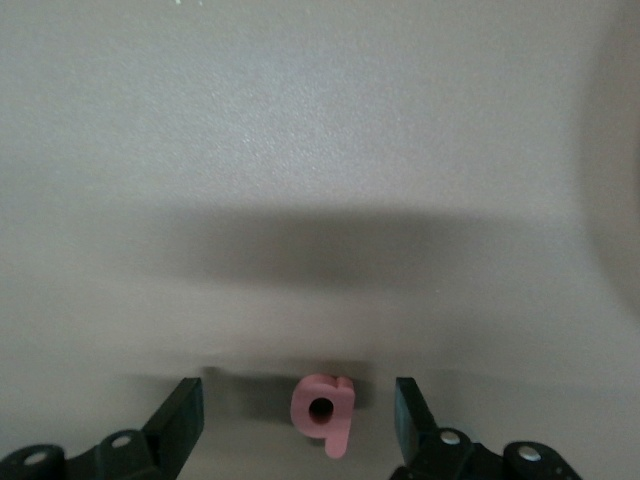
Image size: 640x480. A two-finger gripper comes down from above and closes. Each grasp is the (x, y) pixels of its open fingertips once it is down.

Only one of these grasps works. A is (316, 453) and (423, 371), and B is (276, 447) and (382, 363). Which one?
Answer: B

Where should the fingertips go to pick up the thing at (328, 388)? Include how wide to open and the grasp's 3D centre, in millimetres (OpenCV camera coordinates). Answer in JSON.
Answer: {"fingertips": [[265, 411], [374, 415]], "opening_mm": 47, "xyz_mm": [-1, 72, 165]}

